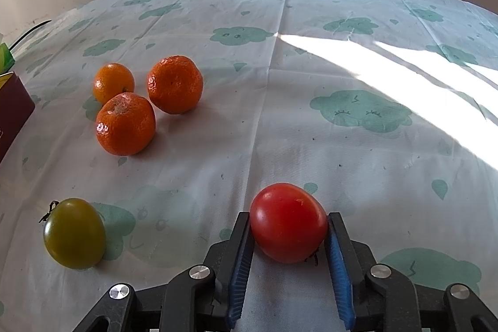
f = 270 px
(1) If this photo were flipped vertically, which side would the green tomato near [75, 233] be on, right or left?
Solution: Left
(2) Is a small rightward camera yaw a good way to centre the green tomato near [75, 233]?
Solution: No
